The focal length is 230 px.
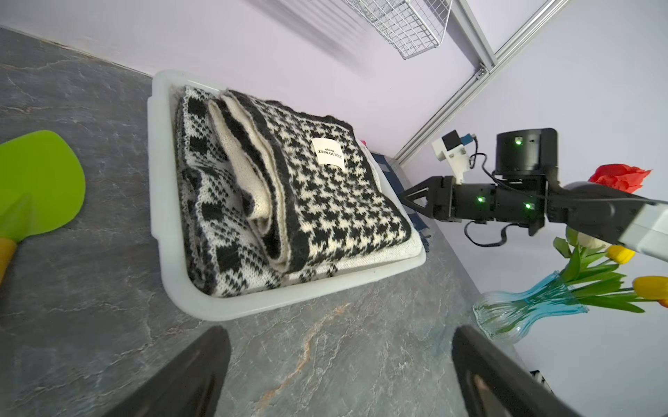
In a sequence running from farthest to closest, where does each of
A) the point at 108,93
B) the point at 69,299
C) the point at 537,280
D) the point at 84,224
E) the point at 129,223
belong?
the point at 537,280, the point at 108,93, the point at 129,223, the point at 84,224, the point at 69,299

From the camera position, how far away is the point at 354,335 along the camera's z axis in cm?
33.4

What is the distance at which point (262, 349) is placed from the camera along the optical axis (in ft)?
0.83

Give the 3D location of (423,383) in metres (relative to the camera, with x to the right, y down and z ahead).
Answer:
(0.135, 0.257, 0.360)

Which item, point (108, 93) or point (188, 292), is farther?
point (108, 93)

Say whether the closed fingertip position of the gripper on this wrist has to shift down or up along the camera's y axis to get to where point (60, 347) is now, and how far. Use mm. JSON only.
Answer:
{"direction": "down", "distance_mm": 48}

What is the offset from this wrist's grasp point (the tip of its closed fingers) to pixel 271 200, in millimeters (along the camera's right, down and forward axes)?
(-50, -54, 87)

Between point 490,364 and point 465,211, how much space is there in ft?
1.04

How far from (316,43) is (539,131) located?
417 millimetres

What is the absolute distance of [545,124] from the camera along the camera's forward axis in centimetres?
63.4

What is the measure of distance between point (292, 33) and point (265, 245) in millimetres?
430

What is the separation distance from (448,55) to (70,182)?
79.3cm

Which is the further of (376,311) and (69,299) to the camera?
(376,311)

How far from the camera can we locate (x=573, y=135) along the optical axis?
596 millimetres

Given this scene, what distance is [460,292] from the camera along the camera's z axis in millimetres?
603

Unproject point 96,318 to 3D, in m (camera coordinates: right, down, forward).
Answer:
(-0.197, 0.087, 0.192)

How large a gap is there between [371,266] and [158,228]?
21.0 cm

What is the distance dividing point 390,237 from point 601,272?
1.515ft

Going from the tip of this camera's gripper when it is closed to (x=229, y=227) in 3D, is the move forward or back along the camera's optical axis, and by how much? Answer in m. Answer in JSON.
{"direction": "forward", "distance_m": 0.093}

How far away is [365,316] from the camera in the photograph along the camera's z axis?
14.37 inches

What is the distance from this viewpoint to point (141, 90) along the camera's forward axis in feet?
1.15

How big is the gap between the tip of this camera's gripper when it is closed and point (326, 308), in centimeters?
25.2

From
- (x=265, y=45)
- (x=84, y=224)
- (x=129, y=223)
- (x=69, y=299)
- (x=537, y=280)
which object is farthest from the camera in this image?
(x=537, y=280)

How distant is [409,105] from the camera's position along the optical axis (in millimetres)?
731

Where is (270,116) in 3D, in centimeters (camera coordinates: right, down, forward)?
(-7.0, -8.9, 25.1)

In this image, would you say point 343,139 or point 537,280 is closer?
point 343,139

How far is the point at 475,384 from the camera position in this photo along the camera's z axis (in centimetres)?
8.0
